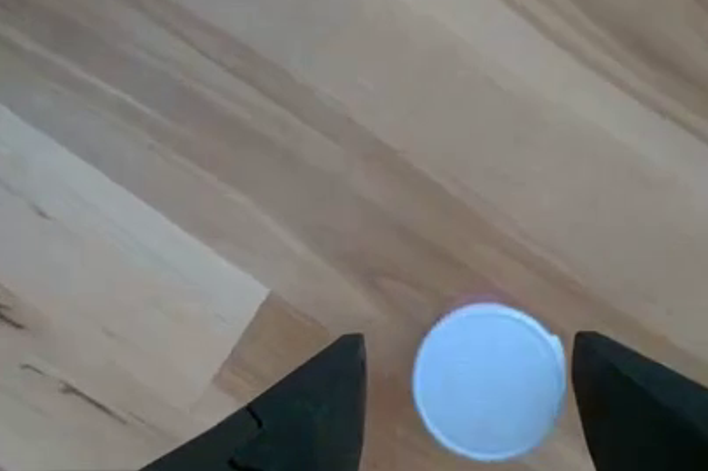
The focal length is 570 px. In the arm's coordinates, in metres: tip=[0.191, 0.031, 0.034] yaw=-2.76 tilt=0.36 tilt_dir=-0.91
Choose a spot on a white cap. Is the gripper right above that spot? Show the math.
White cap: at (489, 368)
Where the gripper would land: (480, 353)
Gap right in the picture ~ 0.002 m
Gap up in the picture ~ -0.001 m
Picture right, in the arm's axes = (cos(yaw), sin(yaw)) = (cos(-2.76), sin(-2.76)) = (-0.928, -0.372)
Picture up, in the arm's axes = (-sin(yaw), cos(yaw)) = (0.372, -0.928)
Move = gap right * picture right + gap up * picture up = 0.002 * (-0.928, -0.372) + (-0.001) * (0.372, -0.928) = (-0.002, 0.000) m
Goal = tip + move = (0.191, 0.031) + (-0.002, 0.000) = (0.189, 0.031) m
Distance to move = sqrt((-0.002)**2 + 0.000**2) = 0.002 m
Lined up (within 0.02 m)? 0.002 < 0.02, so yes
